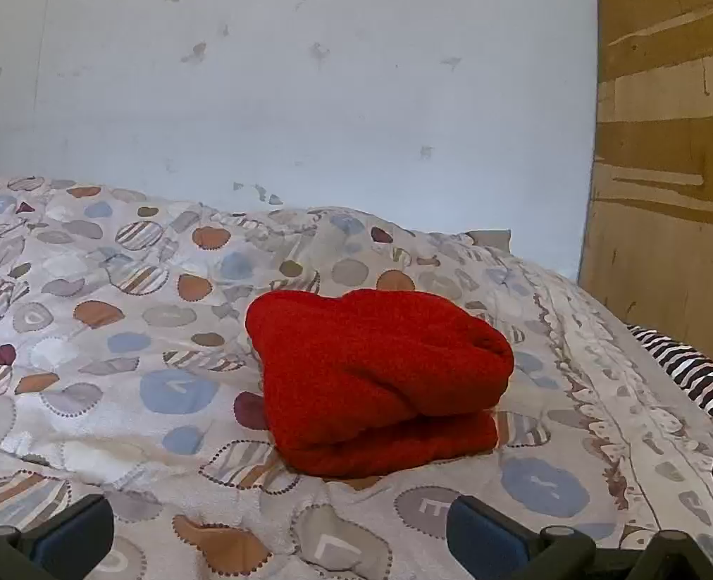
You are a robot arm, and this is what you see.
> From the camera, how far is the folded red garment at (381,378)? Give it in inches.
Around 13.8 inches
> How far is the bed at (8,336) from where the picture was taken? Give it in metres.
Around 0.497 metres
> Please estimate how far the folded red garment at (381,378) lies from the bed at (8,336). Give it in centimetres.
Around 43.5 centimetres
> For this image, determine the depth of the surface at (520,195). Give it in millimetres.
Around 1712 millimetres
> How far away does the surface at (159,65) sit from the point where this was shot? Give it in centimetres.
Around 155.3 centimetres
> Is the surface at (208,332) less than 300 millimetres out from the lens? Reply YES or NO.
NO
